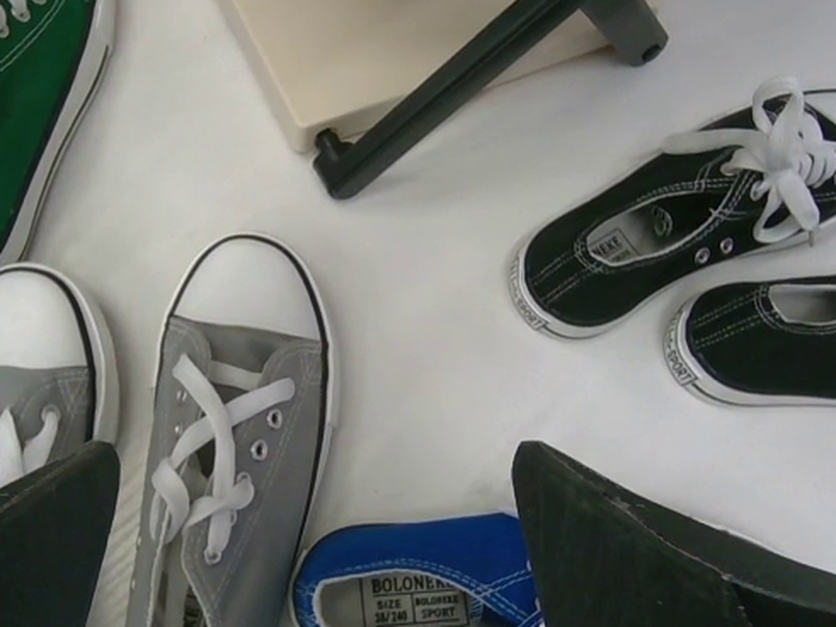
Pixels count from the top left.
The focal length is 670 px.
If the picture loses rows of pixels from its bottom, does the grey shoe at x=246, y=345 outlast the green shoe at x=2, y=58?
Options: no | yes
no
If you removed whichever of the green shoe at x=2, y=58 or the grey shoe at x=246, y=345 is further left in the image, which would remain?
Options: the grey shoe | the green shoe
the grey shoe
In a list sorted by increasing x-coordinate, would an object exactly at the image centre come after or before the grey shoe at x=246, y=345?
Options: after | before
after
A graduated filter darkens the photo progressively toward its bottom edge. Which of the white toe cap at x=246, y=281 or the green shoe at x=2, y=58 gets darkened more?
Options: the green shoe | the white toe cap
the white toe cap
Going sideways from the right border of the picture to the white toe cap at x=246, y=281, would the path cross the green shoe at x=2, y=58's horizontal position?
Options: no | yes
no
